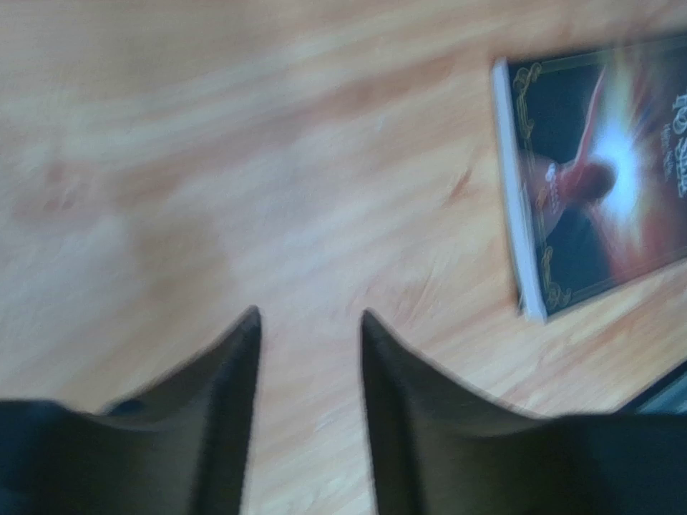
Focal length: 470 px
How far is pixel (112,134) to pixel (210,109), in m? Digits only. 0.041
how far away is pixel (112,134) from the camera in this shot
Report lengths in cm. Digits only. 18.1
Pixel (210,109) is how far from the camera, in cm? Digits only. 19.6
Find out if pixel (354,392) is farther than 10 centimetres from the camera yep
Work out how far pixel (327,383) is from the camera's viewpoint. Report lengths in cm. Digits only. 24.2
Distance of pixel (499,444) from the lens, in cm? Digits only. 4.3
